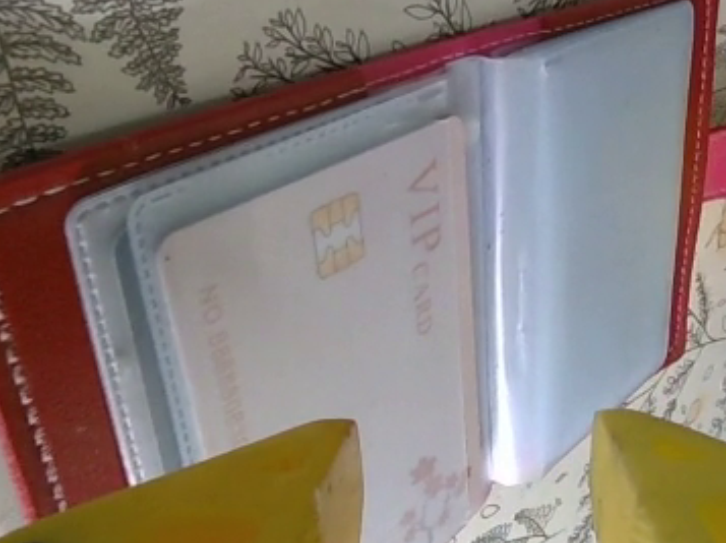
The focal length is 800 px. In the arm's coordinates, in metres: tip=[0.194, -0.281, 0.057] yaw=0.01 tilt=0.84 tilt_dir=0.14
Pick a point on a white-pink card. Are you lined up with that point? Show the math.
White-pink card: pixel (344, 348)
Going straight down, the gripper lands at: (299, 346)
Gap right in the image ≈ 0.008 m
Gap up in the image ≈ -0.004 m
Image right, in the arm's axes = (cos(yaw), sin(yaw)) = (cos(0.01), sin(0.01)) = (1.000, 0.010)
Image up, in the arm's axes = (-sin(yaw), cos(yaw)) = (-0.010, 1.000)
Move = gap right × image right + gap up × image up = 0.008 × (1.000, 0.010) + (-0.004) × (-0.010, 1.000) = (0.008, -0.004) m
Target = tip + move = (0.194, -0.281) + (0.008, -0.004) = (0.202, -0.285) m
Distance to move = √(0.008² + (-0.004)²) = 0.009 m
Lined up (within 0.02 m)? 0.009 < 0.02, so yes
